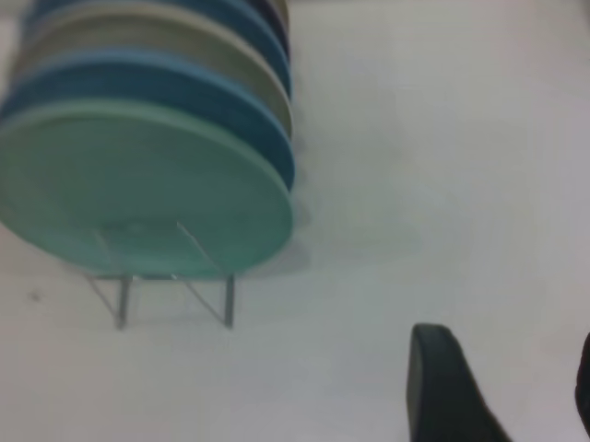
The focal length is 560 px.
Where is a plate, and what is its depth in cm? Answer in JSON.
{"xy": [152, 77], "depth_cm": 29.0}
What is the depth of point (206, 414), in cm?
40.7
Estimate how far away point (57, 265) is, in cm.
47.1
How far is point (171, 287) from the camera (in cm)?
45.6
